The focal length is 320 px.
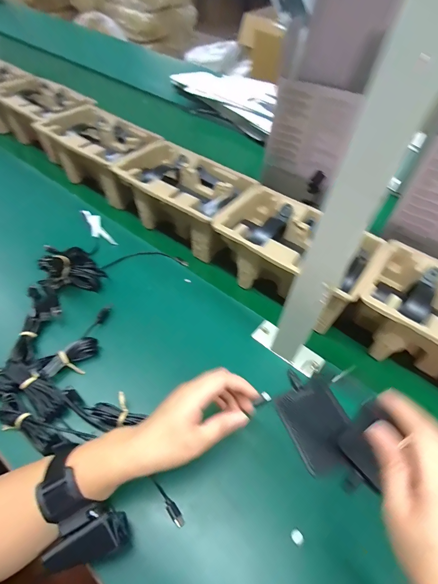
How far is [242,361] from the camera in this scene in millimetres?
541

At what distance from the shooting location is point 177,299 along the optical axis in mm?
521

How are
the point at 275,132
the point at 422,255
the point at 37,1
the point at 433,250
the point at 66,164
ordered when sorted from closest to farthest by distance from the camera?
1. the point at 422,255
2. the point at 433,250
3. the point at 275,132
4. the point at 66,164
5. the point at 37,1

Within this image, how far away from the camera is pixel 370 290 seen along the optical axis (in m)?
0.415

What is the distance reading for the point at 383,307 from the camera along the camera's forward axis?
1.318 ft

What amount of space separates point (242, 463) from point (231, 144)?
96.0 centimetres

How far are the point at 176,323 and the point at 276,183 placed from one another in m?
0.364

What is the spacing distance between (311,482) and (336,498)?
31mm

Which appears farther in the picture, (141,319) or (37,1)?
(37,1)

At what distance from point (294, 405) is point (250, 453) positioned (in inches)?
3.36

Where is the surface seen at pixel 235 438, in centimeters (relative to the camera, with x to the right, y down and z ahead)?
(2.2, 19.5, 42.3)

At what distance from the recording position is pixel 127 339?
0.475 meters

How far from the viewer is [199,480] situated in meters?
0.403

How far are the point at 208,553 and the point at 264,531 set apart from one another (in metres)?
0.071

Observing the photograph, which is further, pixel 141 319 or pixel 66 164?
pixel 66 164

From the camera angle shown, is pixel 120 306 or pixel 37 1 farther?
pixel 37 1

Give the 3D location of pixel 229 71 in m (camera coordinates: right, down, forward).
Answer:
(0.056, -1.225, 1.762)

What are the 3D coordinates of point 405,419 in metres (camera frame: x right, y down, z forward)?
(0.143, 0.098, 0.243)

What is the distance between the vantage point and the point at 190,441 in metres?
0.290

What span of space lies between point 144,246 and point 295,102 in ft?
1.222

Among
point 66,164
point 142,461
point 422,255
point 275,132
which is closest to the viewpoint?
point 142,461

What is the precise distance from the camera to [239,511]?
39.6 cm

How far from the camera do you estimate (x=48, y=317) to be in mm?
455
